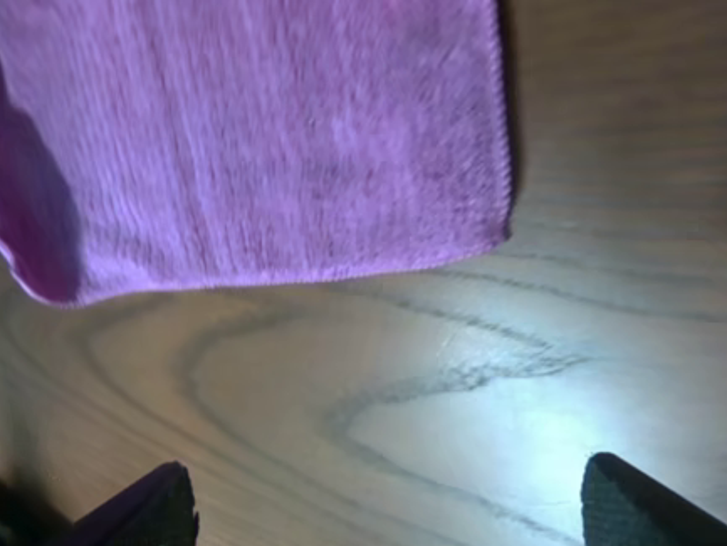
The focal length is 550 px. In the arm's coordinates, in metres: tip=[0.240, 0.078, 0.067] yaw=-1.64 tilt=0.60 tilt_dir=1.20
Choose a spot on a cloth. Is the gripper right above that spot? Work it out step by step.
Cloth: at (217, 143)
Going straight down, the gripper lands at: (533, 356)
Offset right in the image ~ -0.131 m
Offset up in the image ~ 0.062 m
Image right, in the arm's axes = (cos(yaw), sin(yaw)) = (cos(-1.64), sin(-1.64)) = (-0.069, -0.998)
Image up, in the arm's axes = (-sin(yaw), cos(yaw)) = (0.998, -0.069)
Move = offset right * image right + offset up * image up = -0.131 * (-0.069, -0.998) + 0.062 * (0.998, -0.069) = (0.071, 0.126) m
New position = tip + move = (0.240, 0.078) + (0.071, 0.126) = (0.311, 0.204) m
Length of the move = sqrt(0.071**2 + 0.126**2) = 0.145 m
Lined up (within 0.02 m)? 0.145 >= 0.02, so no
